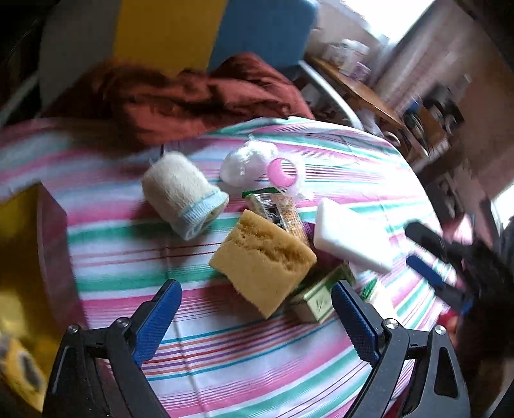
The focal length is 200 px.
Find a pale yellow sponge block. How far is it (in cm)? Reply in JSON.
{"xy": [265, 261], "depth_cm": 14.4}
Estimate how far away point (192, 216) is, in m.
0.14
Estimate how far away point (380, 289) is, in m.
0.21
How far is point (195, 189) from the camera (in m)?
0.15
